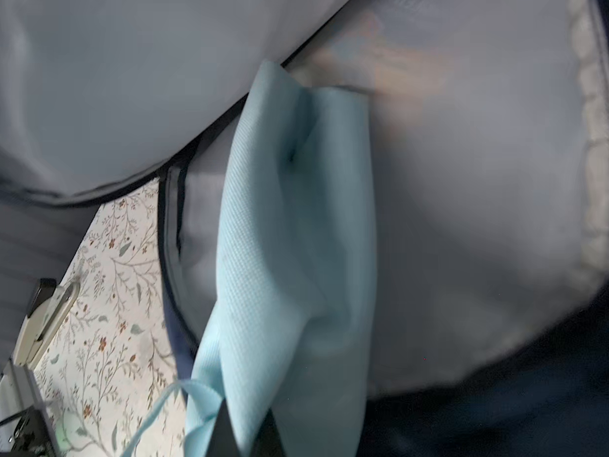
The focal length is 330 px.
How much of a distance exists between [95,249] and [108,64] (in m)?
0.53

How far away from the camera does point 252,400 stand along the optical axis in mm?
78

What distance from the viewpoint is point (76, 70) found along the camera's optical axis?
0.11 meters

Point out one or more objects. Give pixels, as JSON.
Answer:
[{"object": "light blue pouch", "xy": [283, 270]}]

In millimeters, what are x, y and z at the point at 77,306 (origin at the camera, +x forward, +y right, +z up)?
(496, -374, -121)

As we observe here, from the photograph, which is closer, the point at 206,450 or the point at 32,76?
the point at 206,450

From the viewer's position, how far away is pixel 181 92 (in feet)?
0.46

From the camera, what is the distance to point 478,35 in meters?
0.14

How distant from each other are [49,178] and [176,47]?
0.265 feet

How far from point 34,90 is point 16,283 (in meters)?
0.65

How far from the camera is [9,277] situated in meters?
0.54

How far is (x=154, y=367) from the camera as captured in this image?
35.2 centimetres

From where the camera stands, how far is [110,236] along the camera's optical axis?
20.74 inches

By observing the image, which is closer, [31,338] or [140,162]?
[140,162]

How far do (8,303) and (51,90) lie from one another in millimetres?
663

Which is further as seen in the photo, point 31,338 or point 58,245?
point 58,245

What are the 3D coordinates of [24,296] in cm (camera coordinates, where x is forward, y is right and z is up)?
(56.1, -53.9, -12.4)

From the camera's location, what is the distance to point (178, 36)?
0.394 ft
